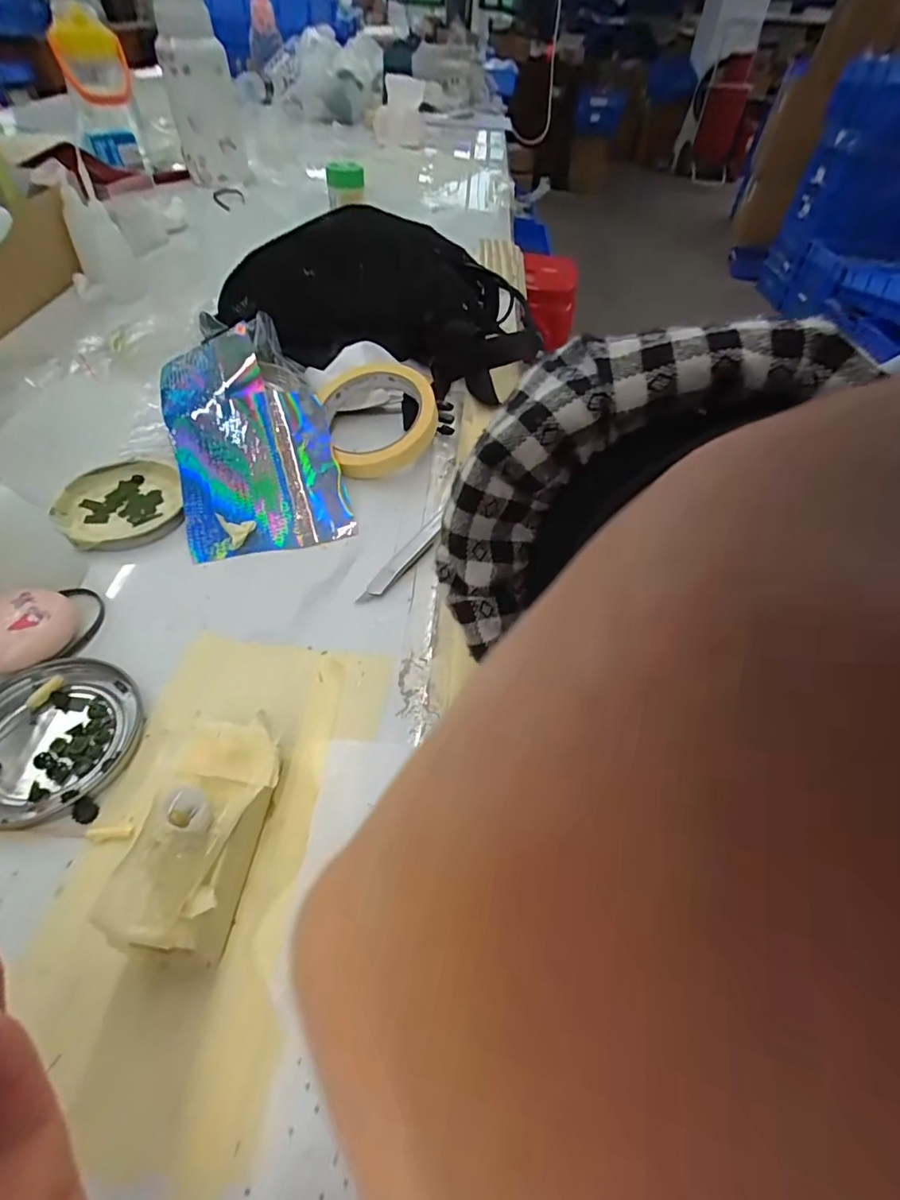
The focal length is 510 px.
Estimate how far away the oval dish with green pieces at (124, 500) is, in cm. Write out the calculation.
Endpoints: (50, 516), (180, 484)
Real size ≈ 8.8 cm
Apparent size = √((180 - 50)² + (516 - 484)²) = 134 px
Distance = focal length · real size / apparent size = 510 · 8.8 / 134 = 33.5 cm
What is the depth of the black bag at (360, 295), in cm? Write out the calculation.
Endpoints: (246, 255), (541, 352)
Real size ≈ 28.8 cm
Apparent size = √((541 - 246)² + (352 - 255)²) = 311 px
Distance = focal length · real size / apparent size = 510 · 28.8 / 311 = 47.2 cm
